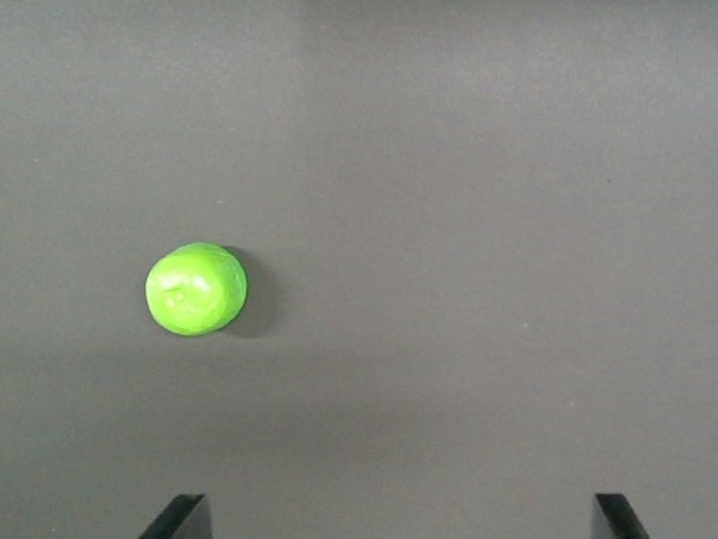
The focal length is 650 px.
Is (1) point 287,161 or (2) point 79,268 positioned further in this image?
(2) point 79,268

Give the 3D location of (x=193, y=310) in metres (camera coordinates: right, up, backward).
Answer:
(-0.131, -0.033, -0.537)

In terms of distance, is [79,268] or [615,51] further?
[79,268]

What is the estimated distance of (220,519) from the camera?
63.7 centimetres

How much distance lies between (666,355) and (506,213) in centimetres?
19.6

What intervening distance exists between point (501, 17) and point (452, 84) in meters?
0.067

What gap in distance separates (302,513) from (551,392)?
26.5cm

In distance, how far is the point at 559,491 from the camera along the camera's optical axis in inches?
23.21

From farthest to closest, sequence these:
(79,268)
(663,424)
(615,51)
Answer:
(79,268), (663,424), (615,51)

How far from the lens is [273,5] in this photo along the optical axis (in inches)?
21.84

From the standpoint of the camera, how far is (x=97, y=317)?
61.9 centimetres

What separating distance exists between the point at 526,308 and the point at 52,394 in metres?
0.449

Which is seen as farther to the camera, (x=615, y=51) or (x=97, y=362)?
(x=97, y=362)

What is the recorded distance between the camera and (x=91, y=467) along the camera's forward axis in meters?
0.645

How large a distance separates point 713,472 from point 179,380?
0.507 meters

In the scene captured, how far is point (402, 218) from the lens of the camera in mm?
568

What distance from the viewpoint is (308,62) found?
55.8 cm

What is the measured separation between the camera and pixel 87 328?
2.041 feet

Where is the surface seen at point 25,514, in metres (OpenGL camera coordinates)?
(-0.323, -0.240, -0.661)

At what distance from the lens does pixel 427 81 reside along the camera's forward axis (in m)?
0.548

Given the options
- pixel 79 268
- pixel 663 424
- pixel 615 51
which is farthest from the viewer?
pixel 79 268

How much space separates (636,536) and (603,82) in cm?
48.4

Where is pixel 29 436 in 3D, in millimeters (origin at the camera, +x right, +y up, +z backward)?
(-312, -159, -647)
